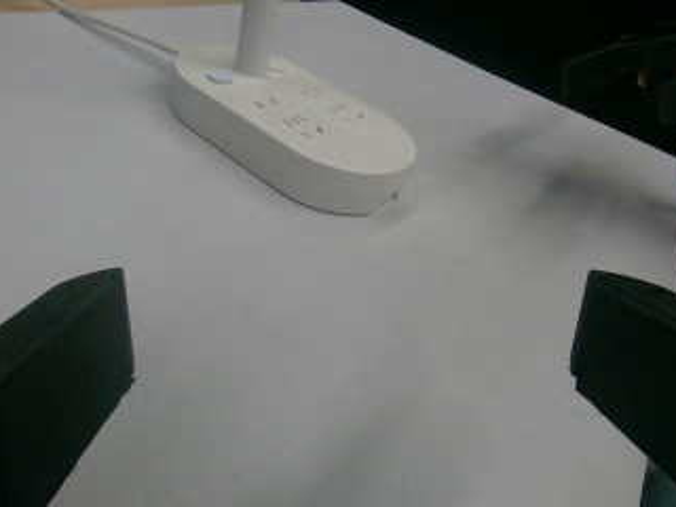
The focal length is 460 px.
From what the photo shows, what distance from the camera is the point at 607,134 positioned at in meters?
0.517

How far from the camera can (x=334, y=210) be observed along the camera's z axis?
26.2cm

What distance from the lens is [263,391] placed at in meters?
0.171

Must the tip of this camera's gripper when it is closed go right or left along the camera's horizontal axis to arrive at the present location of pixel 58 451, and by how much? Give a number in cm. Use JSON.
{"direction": "left", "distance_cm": 4.3}

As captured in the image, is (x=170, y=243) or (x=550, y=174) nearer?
(x=170, y=243)

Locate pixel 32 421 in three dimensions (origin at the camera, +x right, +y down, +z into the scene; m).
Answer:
(-0.041, 0.023, 0.059)

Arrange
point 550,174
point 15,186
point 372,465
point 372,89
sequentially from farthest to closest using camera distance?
point 372,89
point 550,174
point 15,186
point 372,465

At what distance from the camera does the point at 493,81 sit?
55.3cm

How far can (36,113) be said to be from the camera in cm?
26.0

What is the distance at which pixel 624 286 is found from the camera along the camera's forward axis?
0.081 meters

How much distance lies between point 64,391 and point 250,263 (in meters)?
0.155

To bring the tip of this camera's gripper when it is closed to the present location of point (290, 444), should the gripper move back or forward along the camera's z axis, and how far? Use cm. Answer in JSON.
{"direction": "forward", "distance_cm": 4.5}

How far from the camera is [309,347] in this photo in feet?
0.631

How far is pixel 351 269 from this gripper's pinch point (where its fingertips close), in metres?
0.123

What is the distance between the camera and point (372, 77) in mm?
458

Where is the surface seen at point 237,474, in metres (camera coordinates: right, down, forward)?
(-0.033, 0.072, 0.147)

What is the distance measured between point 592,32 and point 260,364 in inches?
25.58

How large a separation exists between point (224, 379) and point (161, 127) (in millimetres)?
185

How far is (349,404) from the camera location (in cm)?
17.8

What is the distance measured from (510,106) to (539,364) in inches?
14.14

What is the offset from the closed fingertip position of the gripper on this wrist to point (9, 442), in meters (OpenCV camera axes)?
(-0.044, 0.016, -0.059)

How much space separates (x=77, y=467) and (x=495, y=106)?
19.02 inches

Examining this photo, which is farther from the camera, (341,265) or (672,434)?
(341,265)

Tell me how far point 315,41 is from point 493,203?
283 mm

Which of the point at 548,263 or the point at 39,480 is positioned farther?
the point at 548,263

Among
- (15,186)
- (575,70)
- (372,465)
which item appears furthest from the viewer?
(575,70)

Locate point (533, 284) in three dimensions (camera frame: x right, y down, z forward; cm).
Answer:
(11.3, 1.8, 27.3)
